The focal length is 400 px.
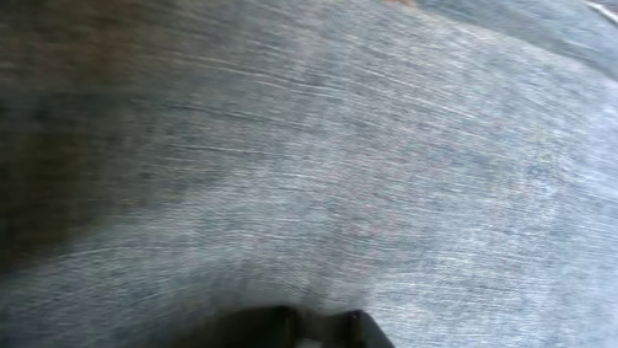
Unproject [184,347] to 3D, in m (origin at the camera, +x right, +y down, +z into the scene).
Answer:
(-0.026, 0.036, 0.083)

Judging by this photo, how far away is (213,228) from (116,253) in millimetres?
19

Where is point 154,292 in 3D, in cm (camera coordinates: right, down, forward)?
(-3.1, 2.4, 8.1)

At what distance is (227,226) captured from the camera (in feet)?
0.281

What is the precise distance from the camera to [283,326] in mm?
80

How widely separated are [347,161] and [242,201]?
0.026 metres

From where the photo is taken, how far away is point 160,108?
7.9cm

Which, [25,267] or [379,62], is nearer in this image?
[25,267]

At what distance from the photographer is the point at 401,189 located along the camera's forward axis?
101mm

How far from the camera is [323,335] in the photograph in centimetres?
9.5

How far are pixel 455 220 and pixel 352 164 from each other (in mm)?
36

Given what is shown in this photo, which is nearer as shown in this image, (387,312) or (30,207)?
(30,207)

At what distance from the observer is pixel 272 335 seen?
0.076m

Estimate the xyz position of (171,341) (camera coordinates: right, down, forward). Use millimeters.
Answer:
(-28, 35, 82)

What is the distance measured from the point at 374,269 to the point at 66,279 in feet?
0.218

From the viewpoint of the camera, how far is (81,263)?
76mm

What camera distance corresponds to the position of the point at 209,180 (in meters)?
0.083

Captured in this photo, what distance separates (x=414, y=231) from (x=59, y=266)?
7.9cm

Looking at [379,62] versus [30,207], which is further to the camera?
[379,62]

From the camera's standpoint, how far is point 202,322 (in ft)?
0.276
